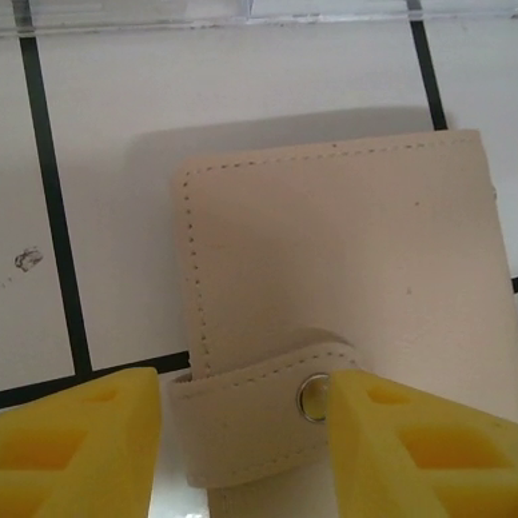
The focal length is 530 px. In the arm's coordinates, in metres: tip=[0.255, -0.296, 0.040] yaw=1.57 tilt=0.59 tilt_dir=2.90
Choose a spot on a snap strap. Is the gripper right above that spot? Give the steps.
Snap strap: at (239, 405)
Where the gripper would land: (234, 377)
Gap right in the picture ≈ 0.001 m
Gap up in the picture ≈ -0.006 m
Picture right, in the arm's axes = (cos(yaw), sin(yaw)) = (cos(1.57), sin(1.57)) = (0.001, 1.000)
Picture up, in the arm's axes = (-sin(yaw), cos(yaw)) = (-1.000, 0.001)
Move = gap right * picture right + gap up * picture up = 0.001 * (0.001, 1.000) + (-0.006) * (-1.000, 0.001) = (0.006, 0.001) m
New position = tip + move = (0.255, -0.296) + (0.006, 0.001) = (0.261, -0.295) m
Distance to move = sqrt(0.006^2 + 0.001^2) = 0.006 m
Lined up (within 0.02 m)? 0.006 < 0.02, so yes
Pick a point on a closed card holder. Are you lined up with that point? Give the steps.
Closed card holder: at (339, 265)
Where the gripper would land: (234, 377)
Gap right in the picture ≈ 0.023 m
Gap up in the picture ≈ 0.022 m
Picture right, in the arm's axes = (cos(yaw), sin(yaw)) = (cos(1.57), sin(1.57)) = (0.001, 1.000)
Picture up, in the arm's axes = (-sin(yaw), cos(yaw)) = (-1.000, 0.001)
Move = gap right * picture right + gap up * picture up = 0.023 * (0.001, 1.000) + 0.022 * (-1.000, 0.001) = (-0.022, 0.023) m
New position = tip + move = (0.255, -0.296) + (-0.022, 0.023) = (0.233, -0.273) m
Distance to move = sqrt((-0.022)^2 + 0.023^2) = 0.032 m
Lined up (within 0.02 m)? 0.032 >= 0.02, so no
